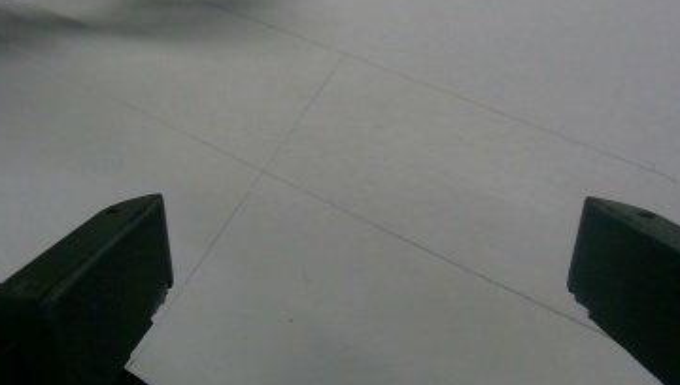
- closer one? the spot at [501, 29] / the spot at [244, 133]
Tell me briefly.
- The nearer one is the spot at [244, 133].
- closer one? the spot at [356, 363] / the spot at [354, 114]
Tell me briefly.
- The nearer one is the spot at [356, 363].
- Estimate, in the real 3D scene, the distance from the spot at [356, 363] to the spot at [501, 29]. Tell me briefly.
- Roughly 0.22 m in a straight line.
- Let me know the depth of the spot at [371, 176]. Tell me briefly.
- That's 0.21 m.
